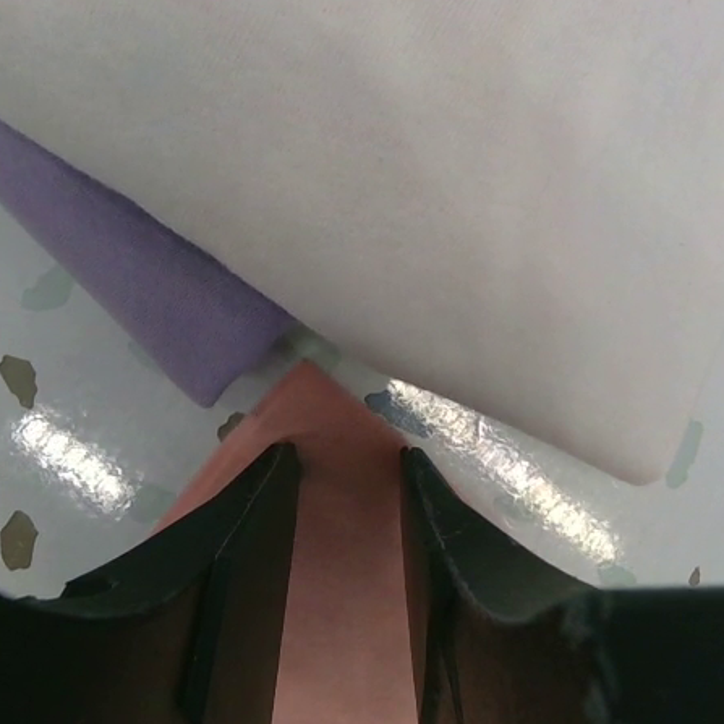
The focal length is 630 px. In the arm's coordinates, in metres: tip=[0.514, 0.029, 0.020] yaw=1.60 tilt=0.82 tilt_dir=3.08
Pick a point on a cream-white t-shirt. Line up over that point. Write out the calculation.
Cream-white t-shirt: at (467, 174)
Spot straight below the gripper: (346, 460)
Offset right in the image ≈ 0.014 m
Offset up in the image ≈ 0.053 m
Image right, in the arm's axes = (cos(yaw), sin(yaw)) = (cos(1.60), sin(1.60)) = (-0.029, 1.000)
Image up, in the arm's axes = (-sin(yaw), cos(yaw)) = (-1.000, -0.029)
Move = offset right · image right + offset up · image up = 0.014 · (-0.029, 1.000) + 0.053 · (-1.000, -0.029) = (-0.053, 0.012) m
Target = tip + move = (0.514, 0.029) + (-0.053, 0.012) = (0.461, 0.041) m
Length of the move = √((-0.053)² + 0.012²) = 0.054 m
Lined up before moving (within 0.02 m)? 0.054 ≥ 0.02, so no
